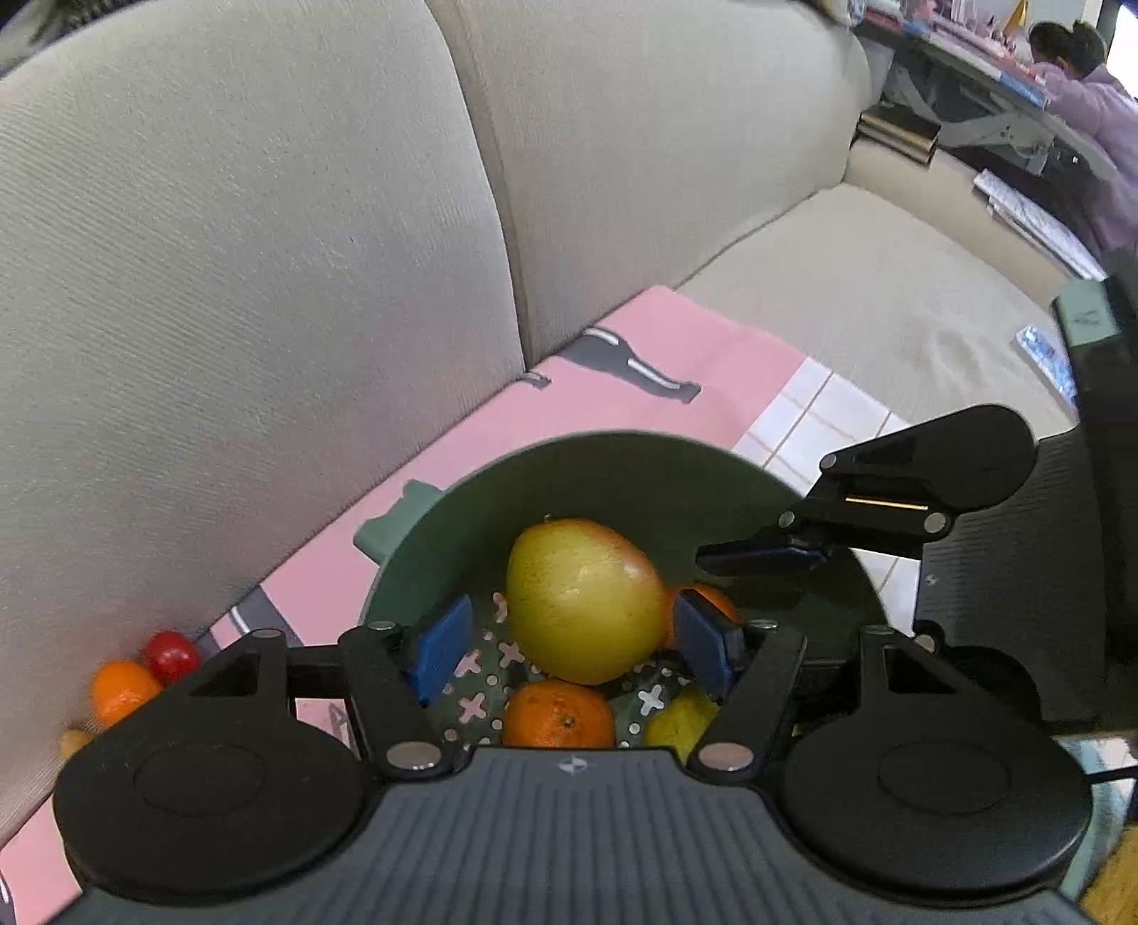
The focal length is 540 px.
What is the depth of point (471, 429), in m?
0.30
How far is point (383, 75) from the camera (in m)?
0.19
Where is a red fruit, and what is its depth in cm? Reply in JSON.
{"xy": [171, 657], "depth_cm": 18.6}
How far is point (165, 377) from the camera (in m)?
0.17
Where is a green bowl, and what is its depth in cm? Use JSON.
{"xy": [673, 496], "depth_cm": 20.8}
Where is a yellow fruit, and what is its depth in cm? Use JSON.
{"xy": [582, 592], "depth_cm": 17.7}
